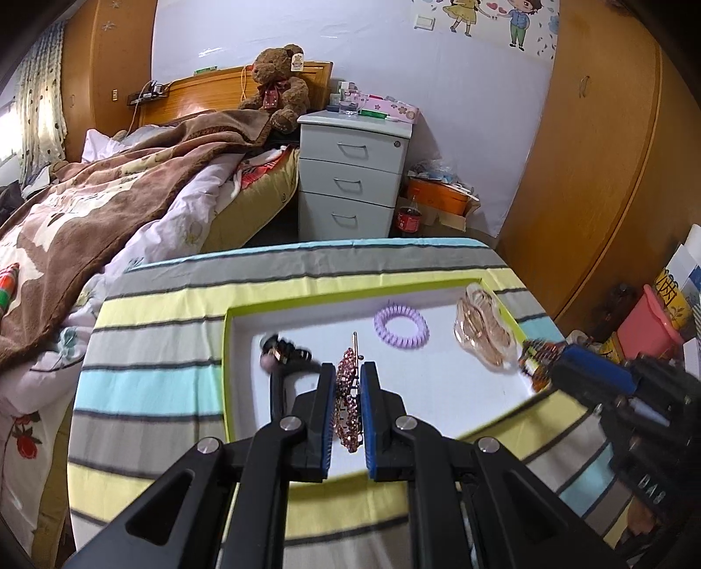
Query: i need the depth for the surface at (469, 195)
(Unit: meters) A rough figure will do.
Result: About 1.08m
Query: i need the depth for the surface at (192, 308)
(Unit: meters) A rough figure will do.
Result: About 0.25m
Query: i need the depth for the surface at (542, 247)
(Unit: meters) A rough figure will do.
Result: About 0.83m
